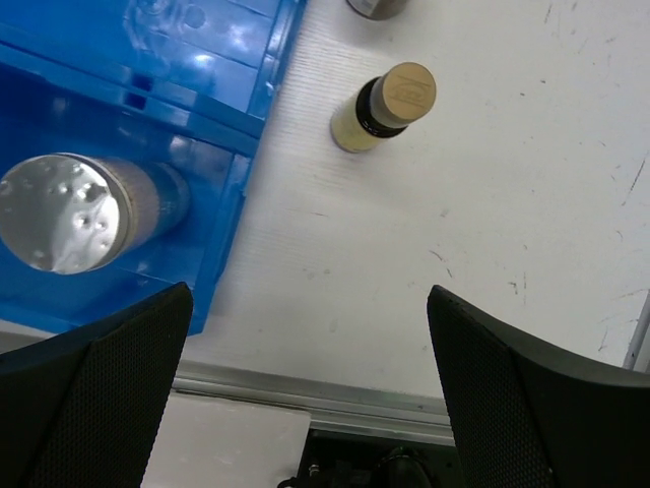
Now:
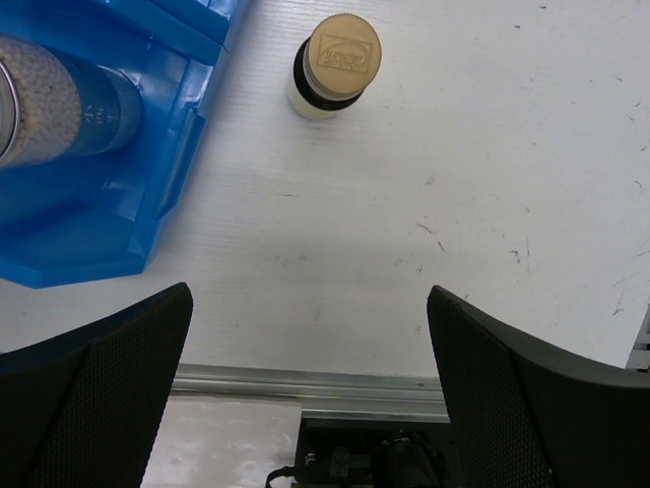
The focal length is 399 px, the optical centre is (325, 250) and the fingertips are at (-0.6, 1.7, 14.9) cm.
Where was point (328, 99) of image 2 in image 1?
[384, 125]
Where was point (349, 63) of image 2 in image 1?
[412, 98]
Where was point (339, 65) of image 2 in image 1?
[404, 98]
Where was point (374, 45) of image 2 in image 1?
[431, 86]
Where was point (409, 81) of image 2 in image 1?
[433, 129]
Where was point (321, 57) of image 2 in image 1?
[392, 91]
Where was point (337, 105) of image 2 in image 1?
[386, 133]
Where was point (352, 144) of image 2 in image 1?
[381, 176]
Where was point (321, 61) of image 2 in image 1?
[392, 94]
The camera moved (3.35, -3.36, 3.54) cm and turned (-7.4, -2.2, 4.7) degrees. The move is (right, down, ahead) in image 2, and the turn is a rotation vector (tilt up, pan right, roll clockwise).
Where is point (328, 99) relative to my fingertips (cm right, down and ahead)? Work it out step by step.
Same point in image 1: (384, 125)
Lens distortion: small
Without the rotation = (384, 125) rotated by (7.4, 2.2, -4.7) degrees = (390, 59)
Shift in x = 390 − 328 = 62 px
Pixels from centre = 390 − 325 = 65 px
Depth = (focal length × move right − pixels from centre × move ahead) / shift = (399 × 3.35 − 65 × 3.54) / 62 = (1336.65 − 230.1) / 62 = 1106.55 / 62 = 17.8 cm
Right of the camera = (x − centre x) × depth / focal length = (328 − 325) × 17.8 / 399 = 0.1 cm
Down from the camera = (y − centre y) × depth / focal length = (99 − 250) × 17.8 / 399 = -6.7 cm
From the fingertips = (right, down, depth) − fingertips = (0.1, -6.7, 17.8) − (-0.6, 1.7, 14.9) = (0.7, -8.4, 2.9) cm
If I closed now, would that point be between the fingertips? no
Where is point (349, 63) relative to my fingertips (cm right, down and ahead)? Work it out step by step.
Same point in image 1: (412, 98)
Lens distortion: small
Without the rotation = (412, 98) rotated by (7.4, 2.2, -4.7) degrees = (418, 26)
Shift in x = 418 − 349 = 69 px
Pixels from centre = 418 − 325 = 93 px
Depth = (focal length × move right − pixels from centre × move ahead) / shift = (399 × 3.35 − 93 × 3.54) / 69 = (1336.65 − 329.22) / 69 = 1007.43 / 69 = 14.6 cm
Right of the camera = (x − centre x) × depth / focal length = (349 − 325) × 14.6 / 399 = 0.9 cm
Down from the camera = (y − centre y) × depth / focal length = (63 − 250) × 14.6 / 399 = -6.8 cm
From the fingertips = (right, down, depth) − fingertips = (0.9, -6.8, 14.6) − (-0.6, 1.7, 14.9) = (1.5, -8.5, -0.3) cm
If I closed now, would that point be between the fingertips? no
